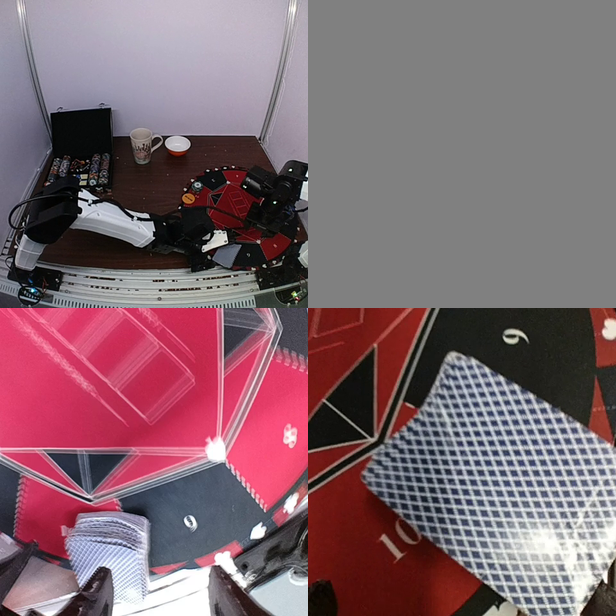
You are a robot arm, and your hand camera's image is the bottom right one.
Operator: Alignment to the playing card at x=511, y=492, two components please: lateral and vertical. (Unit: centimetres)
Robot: right 1.7 cm / up 3.0 cm
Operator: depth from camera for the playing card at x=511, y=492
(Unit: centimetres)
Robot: around 10.1 cm
